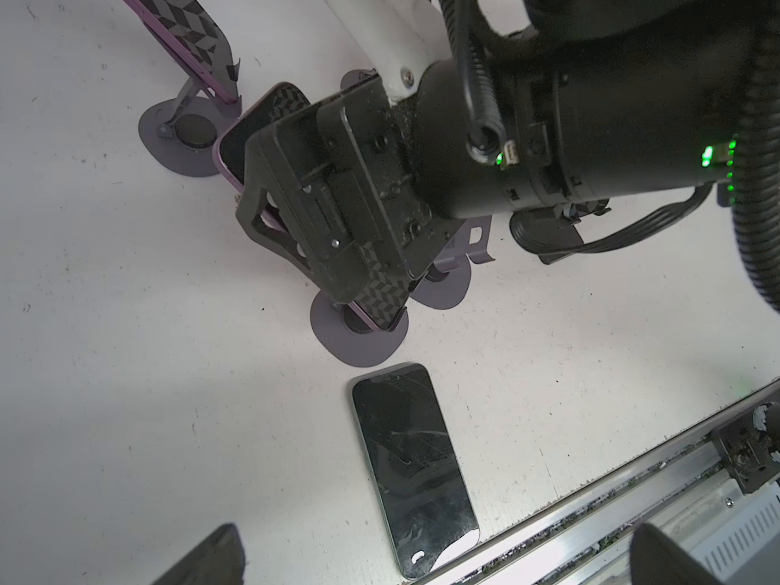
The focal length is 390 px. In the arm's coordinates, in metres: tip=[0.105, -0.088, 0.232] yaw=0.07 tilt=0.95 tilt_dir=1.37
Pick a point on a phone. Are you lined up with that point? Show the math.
Phone: at (411, 456)
Spot straight below the gripper: (314, 515)
Error right in the picture ≈ 0.074 m
Error up in the picture ≈ 0.040 m
Picture right, in the arm's axes = (cos(yaw), sin(yaw)) = (cos(0.07), sin(0.07)) = (0.998, 0.070)
Picture up, in the arm's axes = (-sin(yaw), cos(yaw)) = (-0.070, 0.998)
Move = error right × picture right + error up × picture up = 0.074 × (0.998, 0.070) + 0.040 × (-0.070, 0.998) = (0.071, 0.045) m
Target = tip + move = (0.105, -0.088) + (0.071, 0.045) = (0.176, -0.043) m
Length of the move = √(0.071² + 0.045²) = 0.084 m
Lined up (within 0.02 m)? 0.084 ≥ 0.02, so no
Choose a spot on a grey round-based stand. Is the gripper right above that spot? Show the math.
Grey round-based stand: at (361, 347)
Spot straight below the gripper: (314, 515)
Error right in the picture ≈ 0.027 m
Error up in the picture ≈ 0.122 m
Picture right, in the arm's axes = (cos(yaw), sin(yaw)) = (cos(0.07), sin(0.07)) = (0.998, 0.070)
Picture up, in the arm's axes = (-sin(yaw), cos(yaw)) = (-0.070, 0.998)
Move = error right × picture right + error up × picture up = 0.027 × (0.998, 0.070) + 0.122 × (-0.070, 0.998) = (0.018, 0.124) m
Target = tip + move = (0.105, -0.088) + (0.018, 0.124) = (0.123, 0.036) m
Length of the move = √(0.018² + 0.124²) = 0.125 m
Lined up (within 0.02 m)? 0.125 ≥ 0.02, so no
